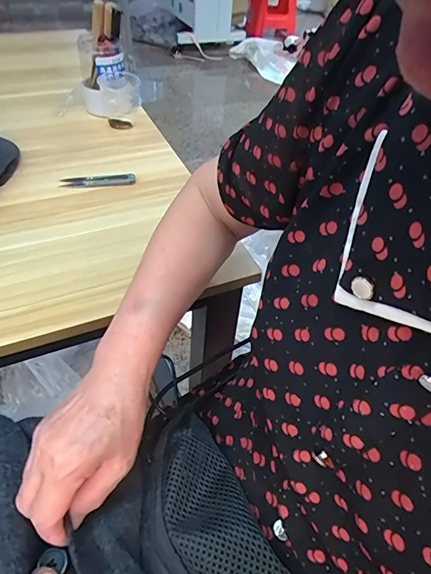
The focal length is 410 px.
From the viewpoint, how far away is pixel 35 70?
33.00 inches

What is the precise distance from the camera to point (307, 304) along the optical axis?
23.9 cm

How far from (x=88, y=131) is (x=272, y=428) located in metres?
0.59

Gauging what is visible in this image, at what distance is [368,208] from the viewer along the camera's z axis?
7.80 inches

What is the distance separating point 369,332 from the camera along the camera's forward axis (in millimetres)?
213

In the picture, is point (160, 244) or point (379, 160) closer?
point (379, 160)

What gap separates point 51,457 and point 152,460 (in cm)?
9.4

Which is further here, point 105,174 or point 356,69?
point 105,174

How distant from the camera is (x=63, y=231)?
0.50 m

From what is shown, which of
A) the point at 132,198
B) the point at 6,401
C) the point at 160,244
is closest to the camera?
the point at 160,244

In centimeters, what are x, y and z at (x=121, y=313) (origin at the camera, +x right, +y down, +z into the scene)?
(-7.5, 2.1, 32.6)

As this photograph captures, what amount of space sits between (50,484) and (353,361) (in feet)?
0.67

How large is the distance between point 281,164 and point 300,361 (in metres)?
0.13

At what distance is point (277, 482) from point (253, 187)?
21.8 cm

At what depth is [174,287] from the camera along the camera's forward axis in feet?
1.11

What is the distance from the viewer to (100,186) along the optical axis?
568mm

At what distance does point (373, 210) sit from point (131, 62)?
0.67m

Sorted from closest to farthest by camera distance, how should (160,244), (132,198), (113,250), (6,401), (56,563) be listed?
(56,563)
(160,244)
(113,250)
(132,198)
(6,401)

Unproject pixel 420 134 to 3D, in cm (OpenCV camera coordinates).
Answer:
(8.9, -6.6, 17.6)

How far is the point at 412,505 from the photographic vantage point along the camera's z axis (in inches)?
7.57

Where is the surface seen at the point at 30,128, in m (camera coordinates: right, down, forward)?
(-0.298, -0.255, 0.655)

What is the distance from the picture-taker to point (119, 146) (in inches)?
25.75

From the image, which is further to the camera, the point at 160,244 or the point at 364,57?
the point at 160,244
